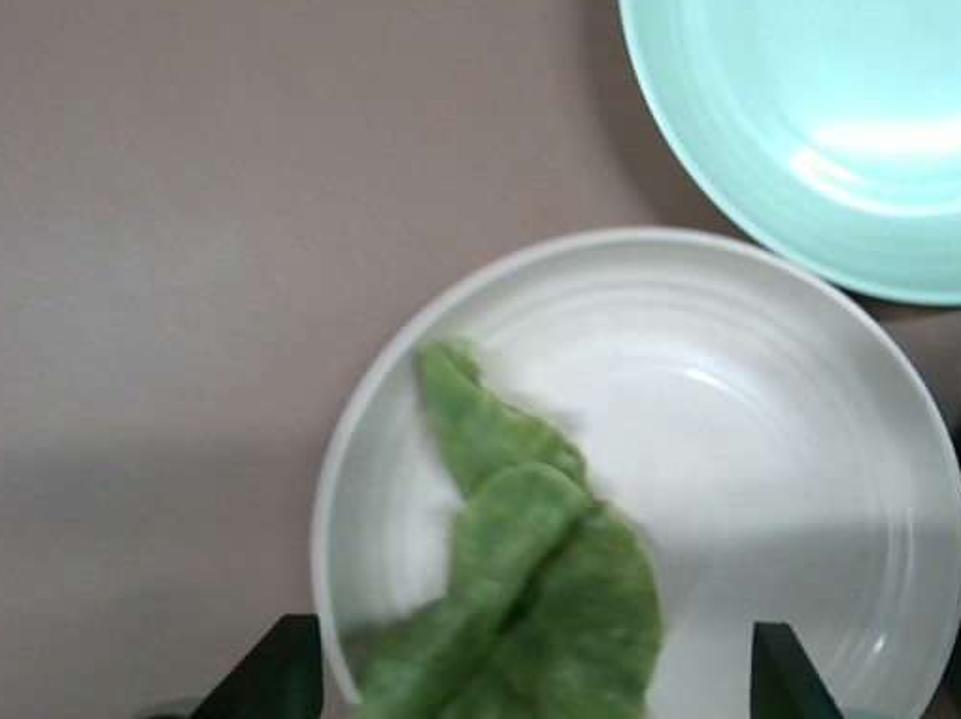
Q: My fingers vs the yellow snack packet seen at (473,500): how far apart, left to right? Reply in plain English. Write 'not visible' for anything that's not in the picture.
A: not visible
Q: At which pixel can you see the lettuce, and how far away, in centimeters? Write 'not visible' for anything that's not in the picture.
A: (522,636), 23.4 centimeters
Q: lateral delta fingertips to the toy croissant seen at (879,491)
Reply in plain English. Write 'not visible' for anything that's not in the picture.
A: not visible
